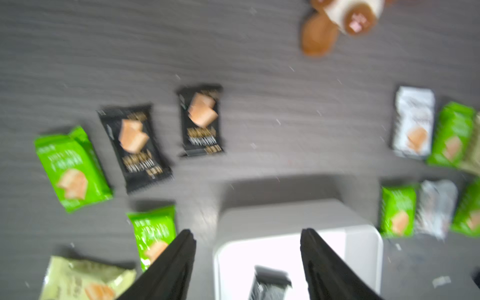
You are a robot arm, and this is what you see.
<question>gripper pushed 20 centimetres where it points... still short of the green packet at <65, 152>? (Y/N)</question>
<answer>N</answer>
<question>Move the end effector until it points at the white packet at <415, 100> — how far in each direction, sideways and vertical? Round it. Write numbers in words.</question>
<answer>twenty-three centimetres right and four centimetres up</answer>
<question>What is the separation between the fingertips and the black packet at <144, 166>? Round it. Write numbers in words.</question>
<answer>fifteen centimetres</answer>
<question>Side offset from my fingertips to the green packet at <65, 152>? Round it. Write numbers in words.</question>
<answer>nineteen centimetres left</answer>
